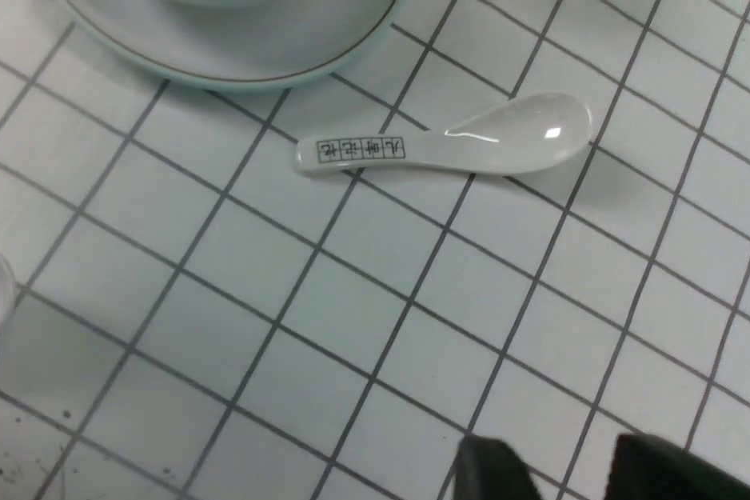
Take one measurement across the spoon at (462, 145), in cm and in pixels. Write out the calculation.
Actual size ≈ 12.1 cm
Endpoints: (328, 171), (590, 122)
Size in the image = √((590 - 328)² + (171 - 122)²) = 267 px
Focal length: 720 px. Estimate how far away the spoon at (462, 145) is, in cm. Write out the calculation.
Depth = focal length · actual size / size in the image = 720 · 12.1 / 267 = 32.6 cm
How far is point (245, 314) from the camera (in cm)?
31.2
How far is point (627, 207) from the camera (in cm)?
36.0
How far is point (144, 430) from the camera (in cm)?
29.3
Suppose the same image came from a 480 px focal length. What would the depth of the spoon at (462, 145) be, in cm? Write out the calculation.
Depth = focal length · actual size / size in the image = 480 · 12.1 / 267 = 21.8 cm
